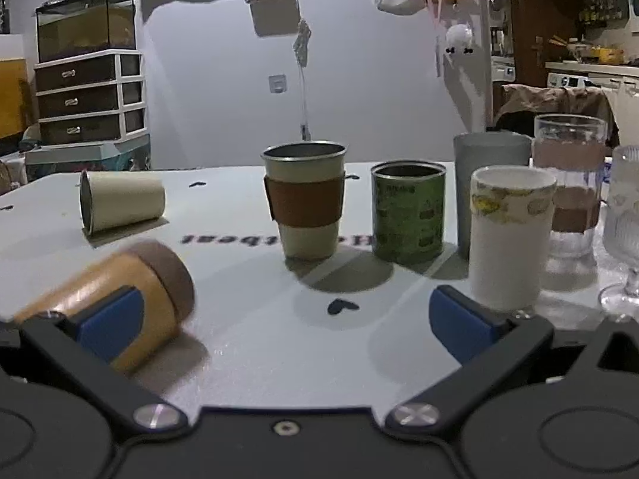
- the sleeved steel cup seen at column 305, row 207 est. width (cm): 7
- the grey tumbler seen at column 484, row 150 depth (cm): 35
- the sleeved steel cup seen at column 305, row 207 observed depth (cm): 40
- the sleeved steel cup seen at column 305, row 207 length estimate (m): 0.12
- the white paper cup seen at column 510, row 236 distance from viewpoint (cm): 27
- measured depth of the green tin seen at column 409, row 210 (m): 0.38
